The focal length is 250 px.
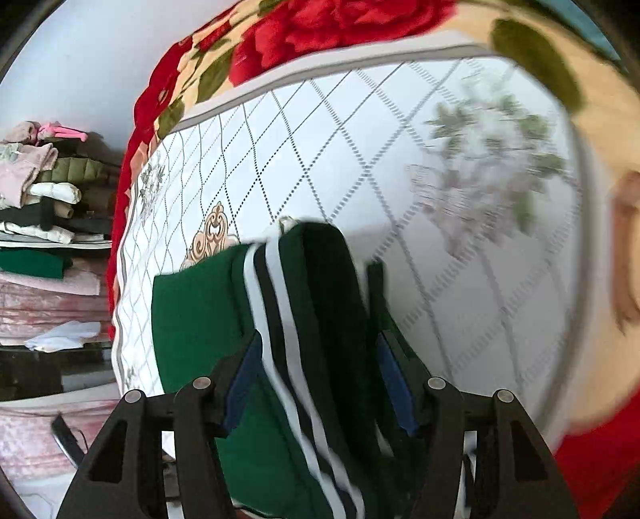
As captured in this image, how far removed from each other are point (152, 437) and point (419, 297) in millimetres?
181

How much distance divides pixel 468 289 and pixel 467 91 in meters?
0.174

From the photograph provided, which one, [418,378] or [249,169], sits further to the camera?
[249,169]

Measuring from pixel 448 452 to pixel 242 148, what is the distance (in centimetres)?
34.0

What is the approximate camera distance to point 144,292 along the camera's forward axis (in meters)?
0.408

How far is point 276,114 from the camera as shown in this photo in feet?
0.853

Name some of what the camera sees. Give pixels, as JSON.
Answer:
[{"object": "green garment", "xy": [199, 312]}]

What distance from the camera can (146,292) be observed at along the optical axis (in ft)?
1.315

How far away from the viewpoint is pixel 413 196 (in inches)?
7.04

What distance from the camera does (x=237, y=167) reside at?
286 mm

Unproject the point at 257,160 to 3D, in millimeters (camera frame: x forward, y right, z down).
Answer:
(268, -73, -118)

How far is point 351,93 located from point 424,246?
0.171 meters

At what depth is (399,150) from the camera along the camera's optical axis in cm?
18.5

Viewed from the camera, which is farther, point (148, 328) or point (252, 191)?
point (148, 328)

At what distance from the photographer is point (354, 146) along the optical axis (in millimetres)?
206

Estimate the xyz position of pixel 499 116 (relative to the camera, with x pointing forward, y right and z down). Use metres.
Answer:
(0.138, 0.150, -0.123)

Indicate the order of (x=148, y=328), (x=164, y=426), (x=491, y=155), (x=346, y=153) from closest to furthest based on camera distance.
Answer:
(x=164, y=426)
(x=491, y=155)
(x=346, y=153)
(x=148, y=328)

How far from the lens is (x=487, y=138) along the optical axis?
0.479ft
